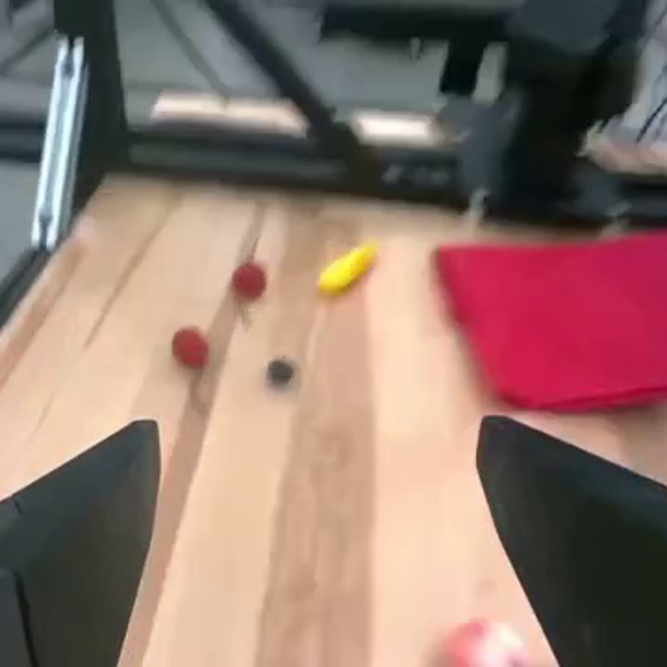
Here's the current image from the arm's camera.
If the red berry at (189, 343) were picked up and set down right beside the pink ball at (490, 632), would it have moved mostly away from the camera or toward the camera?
toward the camera
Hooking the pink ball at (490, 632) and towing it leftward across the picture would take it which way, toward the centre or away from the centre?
toward the centre
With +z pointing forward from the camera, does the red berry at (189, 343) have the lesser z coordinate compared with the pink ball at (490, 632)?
no
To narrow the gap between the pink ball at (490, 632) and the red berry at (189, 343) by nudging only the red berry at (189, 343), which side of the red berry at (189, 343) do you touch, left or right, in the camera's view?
left
